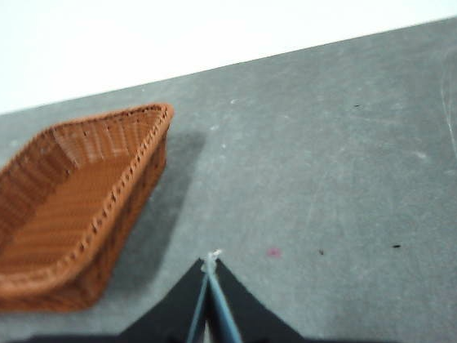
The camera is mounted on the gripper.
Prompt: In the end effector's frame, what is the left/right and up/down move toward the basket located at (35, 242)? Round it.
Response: left: 18 cm, down: 11 cm

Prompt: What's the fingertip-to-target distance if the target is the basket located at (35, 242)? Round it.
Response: 31 cm

